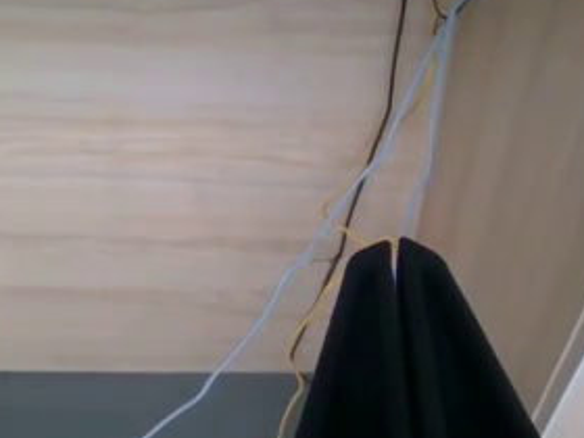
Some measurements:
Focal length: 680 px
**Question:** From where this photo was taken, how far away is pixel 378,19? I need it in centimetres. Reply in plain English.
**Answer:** Pixel 378,19 is at a depth of 75.3 centimetres.

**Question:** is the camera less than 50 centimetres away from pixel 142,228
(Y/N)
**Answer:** N

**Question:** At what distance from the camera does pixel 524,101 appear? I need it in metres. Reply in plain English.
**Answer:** The camera is separated from pixel 524,101 by 0.525 metres.

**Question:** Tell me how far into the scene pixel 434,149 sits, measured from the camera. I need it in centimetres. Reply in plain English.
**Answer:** In camera coordinates, pixel 434,149 has a depth of 81.6 centimetres.

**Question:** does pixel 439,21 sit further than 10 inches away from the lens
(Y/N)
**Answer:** Y

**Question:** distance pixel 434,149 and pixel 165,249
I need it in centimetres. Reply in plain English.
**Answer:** The segment joining pixel 434,149 and pixel 165,249 has a length of 39.3 centimetres.

